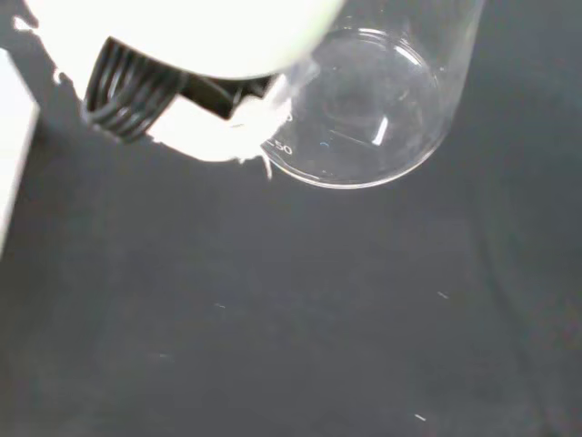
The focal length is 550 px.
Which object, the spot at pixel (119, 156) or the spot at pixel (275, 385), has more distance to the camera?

spot at pixel (119, 156)

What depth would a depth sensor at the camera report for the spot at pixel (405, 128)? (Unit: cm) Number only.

36.8

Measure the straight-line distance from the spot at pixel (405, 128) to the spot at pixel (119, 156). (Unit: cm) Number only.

18.6

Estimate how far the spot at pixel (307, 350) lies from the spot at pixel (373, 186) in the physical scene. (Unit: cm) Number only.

11.5

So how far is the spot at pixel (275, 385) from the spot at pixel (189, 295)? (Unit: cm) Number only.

6.8

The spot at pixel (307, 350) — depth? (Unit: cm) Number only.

28.5

